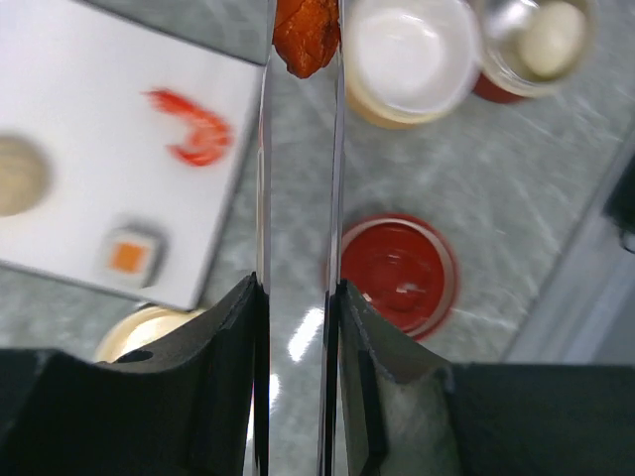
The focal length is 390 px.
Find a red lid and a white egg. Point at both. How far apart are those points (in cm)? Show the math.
Red lid: pixel (398, 260), depth ≈ 35.3 cm
White egg: pixel (550, 45), depth ≈ 34.3 cm
Offset across the image ≈ 23.5 cm
Depth offset = 35.3 − 34.3 = 1.0 cm
Straight-line distance = √(offset across the image² + depth offset²) = √(23.5² + 1.0²) = 23.5 cm
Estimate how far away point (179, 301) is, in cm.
31.5
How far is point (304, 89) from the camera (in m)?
0.349
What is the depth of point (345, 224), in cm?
36.3
